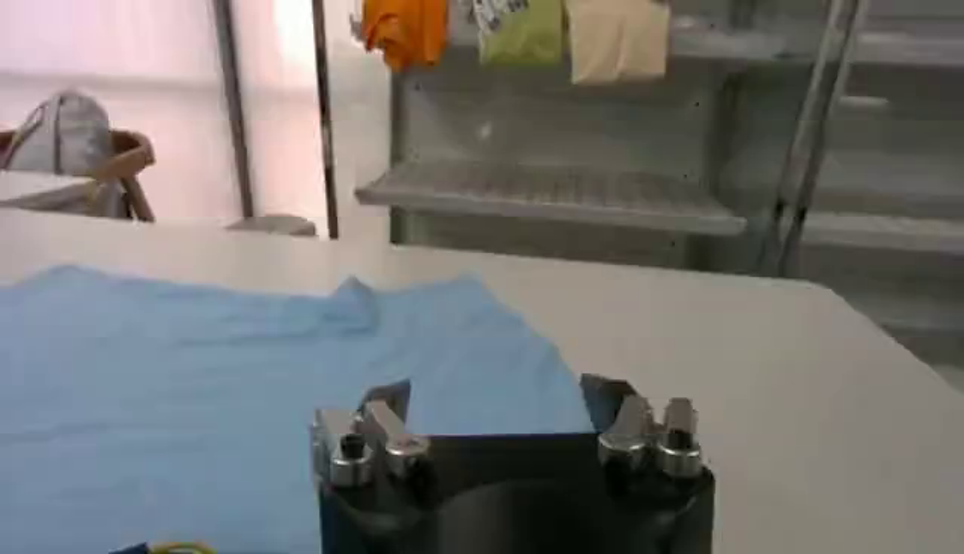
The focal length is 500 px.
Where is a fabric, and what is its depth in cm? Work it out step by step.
Position in the image: (618, 27)
Edges: (571, 42), (668, 42)
Span in the image = 668 − 571 = 97 px
Actual span ≈ 19.0 cm
Depth = focal length × actual span / span in the image = 500 × 19.0 / 97 = 97.9 cm
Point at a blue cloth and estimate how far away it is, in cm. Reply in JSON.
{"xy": [166, 380], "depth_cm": 36.6}
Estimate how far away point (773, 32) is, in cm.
121.1
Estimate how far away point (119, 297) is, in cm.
48.4
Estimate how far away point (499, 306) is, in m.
0.501
